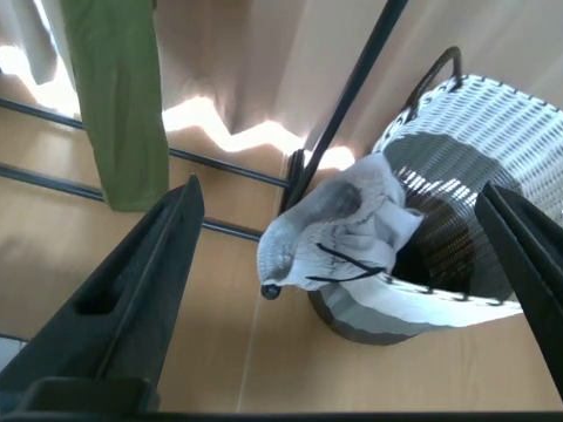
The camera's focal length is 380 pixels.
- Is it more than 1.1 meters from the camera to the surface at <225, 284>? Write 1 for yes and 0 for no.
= 0
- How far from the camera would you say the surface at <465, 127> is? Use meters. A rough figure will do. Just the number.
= 0.72
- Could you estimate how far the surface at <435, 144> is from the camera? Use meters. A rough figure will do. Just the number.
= 0.78
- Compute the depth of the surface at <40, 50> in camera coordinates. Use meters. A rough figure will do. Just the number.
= 0.83
